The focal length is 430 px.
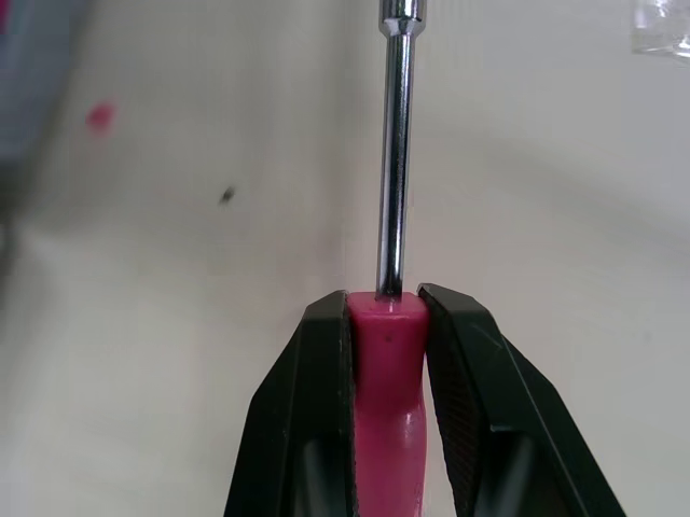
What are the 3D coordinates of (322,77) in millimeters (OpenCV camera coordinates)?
(-7, -51, 117)

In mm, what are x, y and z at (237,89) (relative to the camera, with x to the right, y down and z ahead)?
(-31, -48, 119)

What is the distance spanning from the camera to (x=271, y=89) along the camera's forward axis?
0.119 metres

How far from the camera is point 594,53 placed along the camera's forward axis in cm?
10.9

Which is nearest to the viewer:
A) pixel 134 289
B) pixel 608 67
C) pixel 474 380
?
pixel 474 380

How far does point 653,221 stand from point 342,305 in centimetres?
9.2

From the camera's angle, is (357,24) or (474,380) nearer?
(474,380)

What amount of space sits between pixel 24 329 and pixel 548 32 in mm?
182

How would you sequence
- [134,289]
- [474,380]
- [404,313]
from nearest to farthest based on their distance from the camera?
[474,380] → [404,313] → [134,289]

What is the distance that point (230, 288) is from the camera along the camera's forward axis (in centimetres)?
13.3

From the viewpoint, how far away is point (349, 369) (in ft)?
0.231

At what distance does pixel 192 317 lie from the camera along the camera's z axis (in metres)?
0.136

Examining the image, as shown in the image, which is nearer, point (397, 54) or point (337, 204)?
point (397, 54)

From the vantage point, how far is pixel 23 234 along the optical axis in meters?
0.130

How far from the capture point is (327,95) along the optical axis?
117 millimetres

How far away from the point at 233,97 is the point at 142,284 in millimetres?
65

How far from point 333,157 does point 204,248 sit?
4.9cm

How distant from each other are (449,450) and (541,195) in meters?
0.074

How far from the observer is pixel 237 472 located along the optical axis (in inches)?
2.20

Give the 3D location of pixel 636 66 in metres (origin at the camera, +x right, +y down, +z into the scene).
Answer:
(0.075, -0.050, 0.109)

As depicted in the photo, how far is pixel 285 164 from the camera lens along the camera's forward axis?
0.123 meters

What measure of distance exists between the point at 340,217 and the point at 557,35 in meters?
0.075
